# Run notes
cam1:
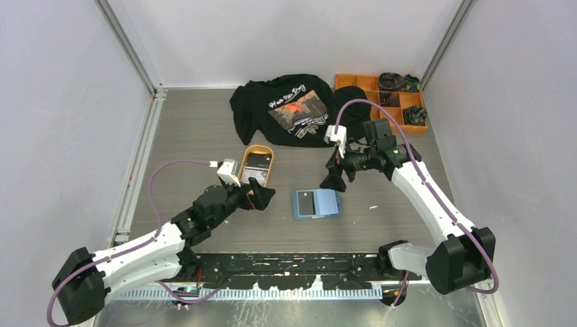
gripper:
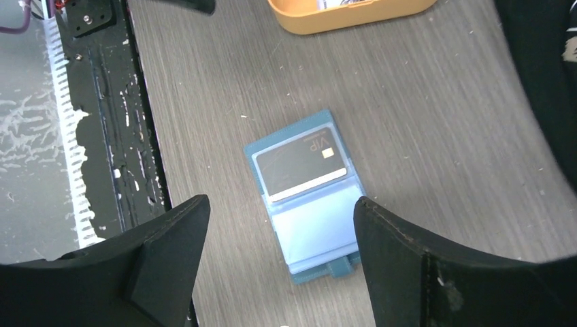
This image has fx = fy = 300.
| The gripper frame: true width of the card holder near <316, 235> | 10.2 cm. |
